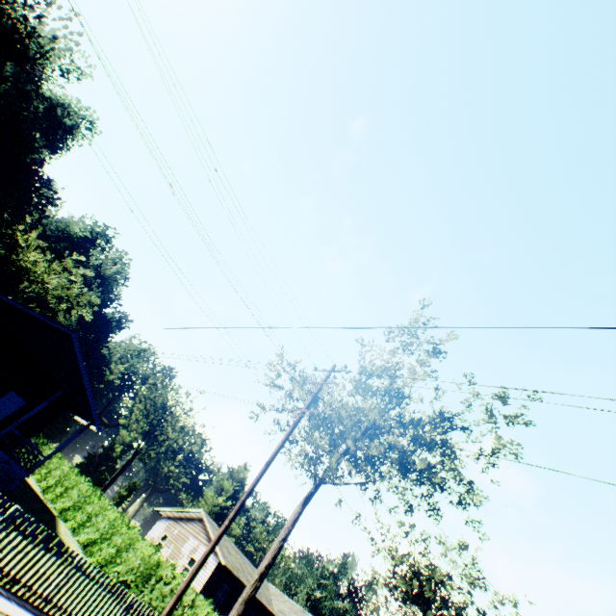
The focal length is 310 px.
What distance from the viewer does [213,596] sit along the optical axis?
26.2 meters

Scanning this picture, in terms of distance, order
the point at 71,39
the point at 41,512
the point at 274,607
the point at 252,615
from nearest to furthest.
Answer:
the point at 41,512 → the point at 252,615 → the point at 274,607 → the point at 71,39

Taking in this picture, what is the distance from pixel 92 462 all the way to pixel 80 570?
82.4 m

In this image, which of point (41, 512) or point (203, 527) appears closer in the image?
point (41, 512)

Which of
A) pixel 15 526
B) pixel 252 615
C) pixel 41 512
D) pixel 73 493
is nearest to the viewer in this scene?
pixel 15 526

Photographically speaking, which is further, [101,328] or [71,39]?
[101,328]

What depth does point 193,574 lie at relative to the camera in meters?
9.25

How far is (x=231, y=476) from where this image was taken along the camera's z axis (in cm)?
7338

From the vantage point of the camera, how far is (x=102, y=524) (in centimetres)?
1950

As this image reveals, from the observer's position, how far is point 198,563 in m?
9.43

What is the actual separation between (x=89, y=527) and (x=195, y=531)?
13.3 meters

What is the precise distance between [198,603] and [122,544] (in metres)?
7.21

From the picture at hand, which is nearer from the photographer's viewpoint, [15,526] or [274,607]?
[15,526]

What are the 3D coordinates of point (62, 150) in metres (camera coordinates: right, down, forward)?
(-46.36, -29.67, 58.06)

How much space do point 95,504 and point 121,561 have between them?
5896 mm

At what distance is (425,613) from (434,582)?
18.4 feet

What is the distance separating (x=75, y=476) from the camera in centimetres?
2569

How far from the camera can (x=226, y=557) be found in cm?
2719

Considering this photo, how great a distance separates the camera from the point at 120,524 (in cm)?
1916

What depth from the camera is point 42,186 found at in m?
48.2

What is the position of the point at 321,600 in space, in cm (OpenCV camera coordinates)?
(299, 6260, 6600)

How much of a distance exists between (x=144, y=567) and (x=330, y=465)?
36.0ft

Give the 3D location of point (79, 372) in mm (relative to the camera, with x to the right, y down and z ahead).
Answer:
(-13301, 3724, 17922)
